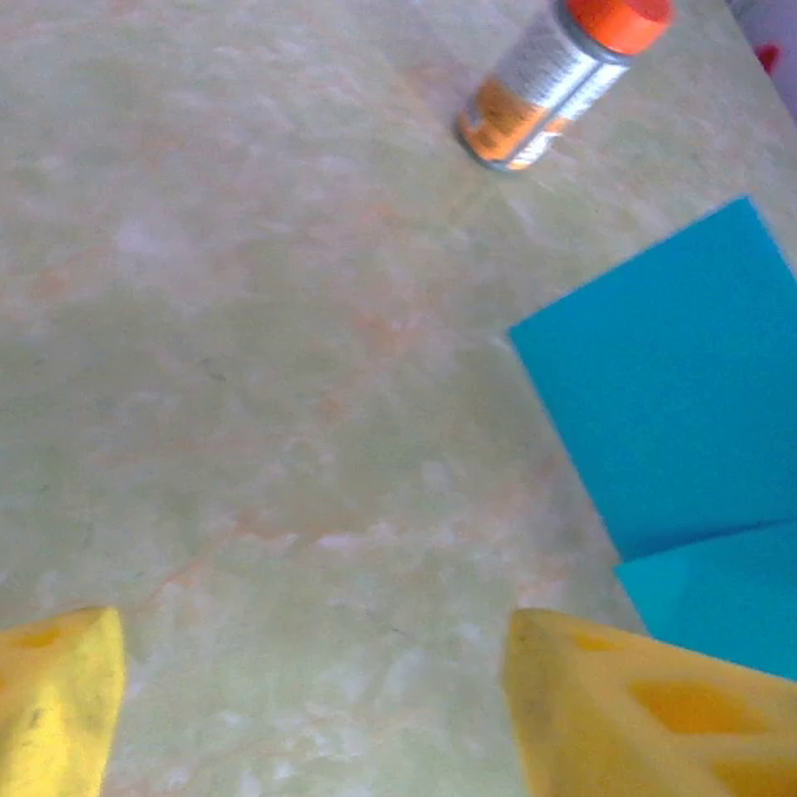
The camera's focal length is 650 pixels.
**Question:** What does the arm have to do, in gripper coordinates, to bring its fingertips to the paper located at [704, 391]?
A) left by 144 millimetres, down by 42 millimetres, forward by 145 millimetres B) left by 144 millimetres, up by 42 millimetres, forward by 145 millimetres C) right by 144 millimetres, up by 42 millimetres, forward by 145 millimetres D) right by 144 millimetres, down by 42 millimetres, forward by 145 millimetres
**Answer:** D

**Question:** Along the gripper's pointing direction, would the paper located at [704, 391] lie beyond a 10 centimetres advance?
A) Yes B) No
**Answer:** A

